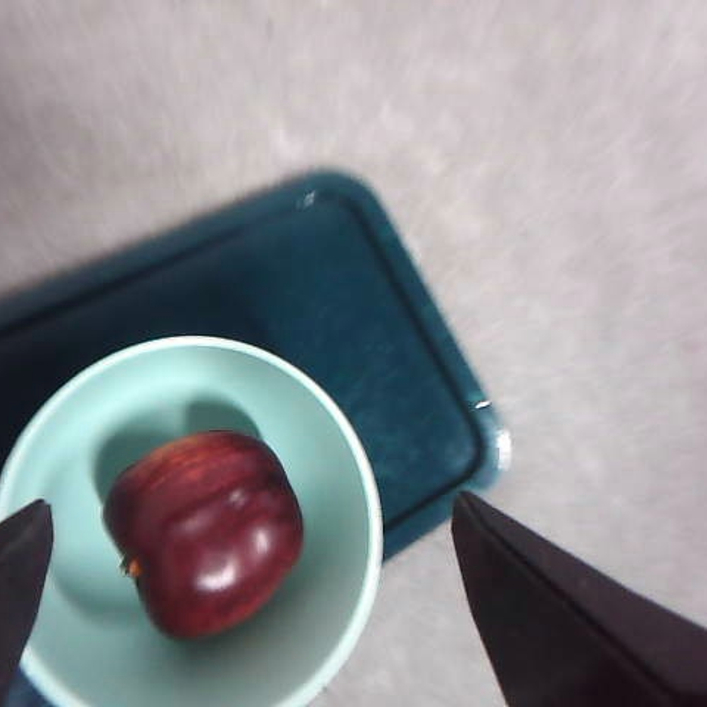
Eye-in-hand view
**Width across the plum, please. Give it in cm.**
6.0cm

**Could you estimate how far the plum is from the camera? Give it in cm.**
21.0cm

